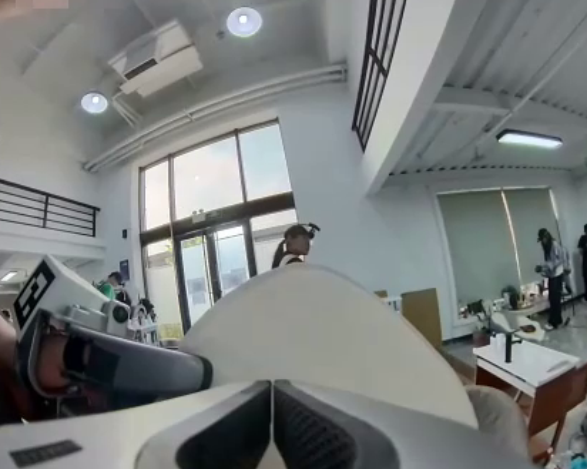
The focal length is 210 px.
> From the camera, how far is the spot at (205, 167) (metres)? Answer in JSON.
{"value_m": 4.34}
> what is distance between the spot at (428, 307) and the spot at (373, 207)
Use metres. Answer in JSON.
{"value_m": 1.84}
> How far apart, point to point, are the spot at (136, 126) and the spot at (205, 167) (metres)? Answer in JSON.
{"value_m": 2.01}
